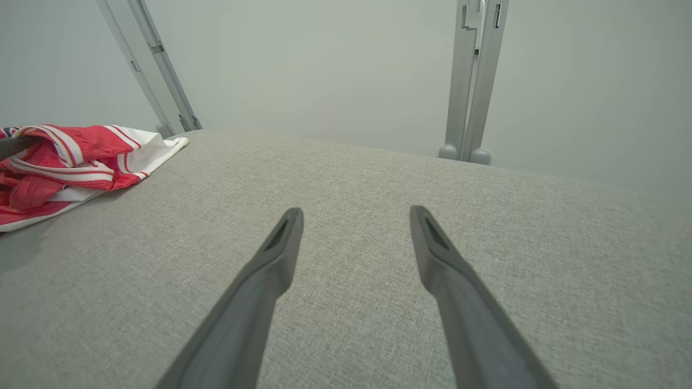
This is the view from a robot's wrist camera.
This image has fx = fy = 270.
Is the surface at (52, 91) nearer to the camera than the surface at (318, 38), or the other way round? the surface at (318, 38)
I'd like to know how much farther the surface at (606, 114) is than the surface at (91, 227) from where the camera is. around 5.6 inches
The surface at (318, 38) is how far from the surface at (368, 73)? around 5.6 inches
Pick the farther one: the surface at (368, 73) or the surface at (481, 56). the surface at (368, 73)
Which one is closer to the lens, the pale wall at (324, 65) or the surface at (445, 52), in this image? the surface at (445, 52)
